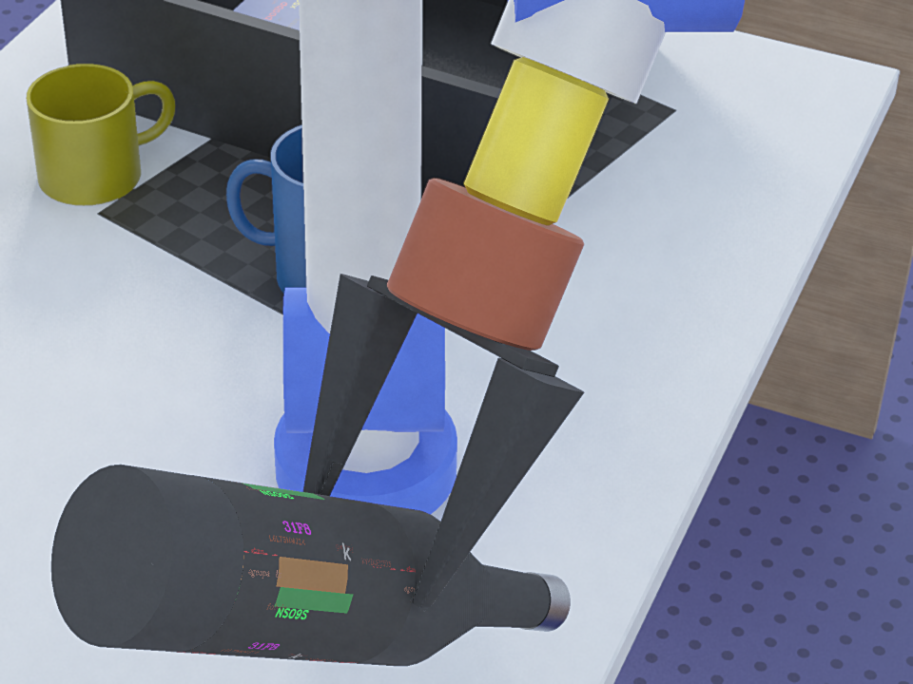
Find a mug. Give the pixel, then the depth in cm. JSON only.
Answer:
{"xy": [94, 145], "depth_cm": 155.4}

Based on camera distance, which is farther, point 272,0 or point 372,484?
point 272,0

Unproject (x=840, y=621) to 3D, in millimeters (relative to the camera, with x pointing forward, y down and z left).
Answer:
(2175, 297, -408)

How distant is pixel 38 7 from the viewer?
10.050 ft

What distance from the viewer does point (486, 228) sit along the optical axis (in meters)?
0.90

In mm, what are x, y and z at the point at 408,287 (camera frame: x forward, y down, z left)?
(920, -25, 22)

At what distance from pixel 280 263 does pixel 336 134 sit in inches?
12.53

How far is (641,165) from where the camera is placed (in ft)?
5.39

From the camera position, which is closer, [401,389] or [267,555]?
[267,555]

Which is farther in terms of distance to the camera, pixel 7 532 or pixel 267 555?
pixel 7 532

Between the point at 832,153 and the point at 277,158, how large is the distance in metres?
0.48

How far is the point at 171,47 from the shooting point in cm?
161.8

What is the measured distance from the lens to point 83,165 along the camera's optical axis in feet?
5.13

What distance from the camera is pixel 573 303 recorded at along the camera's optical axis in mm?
1512

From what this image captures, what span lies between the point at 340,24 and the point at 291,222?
1.047 ft

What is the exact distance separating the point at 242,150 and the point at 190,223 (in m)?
0.10

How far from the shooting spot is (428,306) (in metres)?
0.91

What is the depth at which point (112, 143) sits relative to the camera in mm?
1562
